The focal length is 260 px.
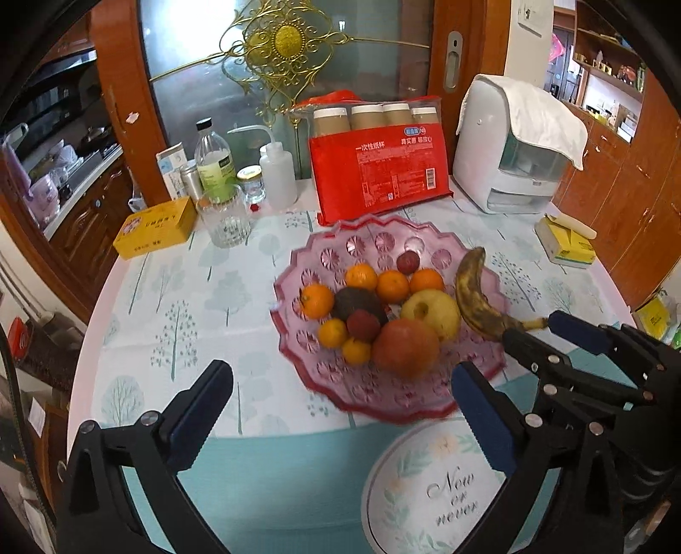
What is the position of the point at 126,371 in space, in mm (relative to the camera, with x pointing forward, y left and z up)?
(282, 320, -125)

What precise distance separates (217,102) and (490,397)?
0.64 m

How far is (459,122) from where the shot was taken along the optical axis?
45.2cm

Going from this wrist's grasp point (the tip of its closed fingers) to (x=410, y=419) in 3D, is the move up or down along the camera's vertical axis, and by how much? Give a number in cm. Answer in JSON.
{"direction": "down", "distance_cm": 7.7}

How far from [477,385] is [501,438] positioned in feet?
0.08

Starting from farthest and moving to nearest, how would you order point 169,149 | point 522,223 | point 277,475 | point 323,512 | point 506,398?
point 522,223 → point 169,149 → point 277,475 → point 323,512 → point 506,398

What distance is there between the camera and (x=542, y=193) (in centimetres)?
42.2

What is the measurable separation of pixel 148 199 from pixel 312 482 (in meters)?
0.72

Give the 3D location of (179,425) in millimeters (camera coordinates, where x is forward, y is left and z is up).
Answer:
(64, 51, -44)

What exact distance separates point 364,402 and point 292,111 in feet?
1.36

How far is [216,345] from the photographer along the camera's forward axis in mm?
317

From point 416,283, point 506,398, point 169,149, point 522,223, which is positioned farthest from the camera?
point 522,223

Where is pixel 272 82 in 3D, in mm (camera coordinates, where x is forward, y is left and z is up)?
(403, 137, 424)

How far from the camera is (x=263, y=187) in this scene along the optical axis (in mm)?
498

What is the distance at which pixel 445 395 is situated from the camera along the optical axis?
0.730 ft

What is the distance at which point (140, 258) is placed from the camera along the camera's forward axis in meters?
0.43

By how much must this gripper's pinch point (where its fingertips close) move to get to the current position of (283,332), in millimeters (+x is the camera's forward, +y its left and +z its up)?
(125, 55, -9)

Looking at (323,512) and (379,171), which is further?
(379,171)

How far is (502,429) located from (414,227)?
330 mm

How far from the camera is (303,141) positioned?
518 mm

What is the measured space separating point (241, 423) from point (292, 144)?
55.3cm

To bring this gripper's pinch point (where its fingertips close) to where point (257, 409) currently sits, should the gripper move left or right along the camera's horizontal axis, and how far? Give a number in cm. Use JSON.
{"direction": "left", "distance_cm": 9.4}

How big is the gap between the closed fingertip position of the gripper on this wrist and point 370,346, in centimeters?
14.4

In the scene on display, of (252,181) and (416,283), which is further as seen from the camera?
(252,181)

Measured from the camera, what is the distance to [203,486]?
204 millimetres

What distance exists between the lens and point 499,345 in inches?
9.41
